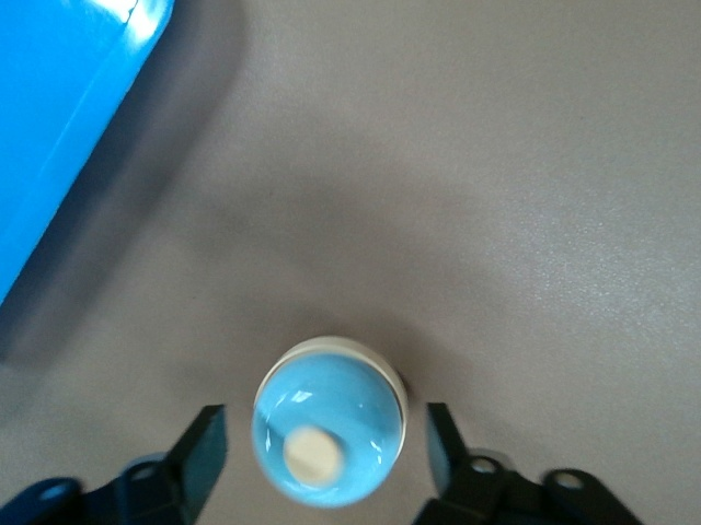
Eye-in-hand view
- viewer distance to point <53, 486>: 100 millimetres
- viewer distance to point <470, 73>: 162 millimetres
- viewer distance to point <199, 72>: 180 millimetres
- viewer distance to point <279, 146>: 178 millimetres
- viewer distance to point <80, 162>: 162 millimetres
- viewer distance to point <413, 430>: 182 millimetres
